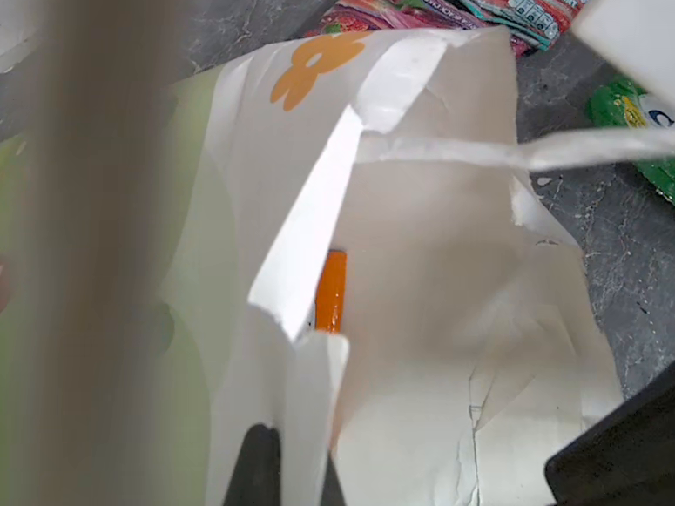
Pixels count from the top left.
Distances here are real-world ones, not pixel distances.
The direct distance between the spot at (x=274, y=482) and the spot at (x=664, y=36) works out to 9 cm.
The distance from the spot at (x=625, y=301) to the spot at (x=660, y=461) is 24 cm.
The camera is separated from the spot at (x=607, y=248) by 36 cm.
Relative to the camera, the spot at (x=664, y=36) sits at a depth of 10 cm.
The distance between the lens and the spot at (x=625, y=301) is 35 cm.
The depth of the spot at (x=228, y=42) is 42 cm.
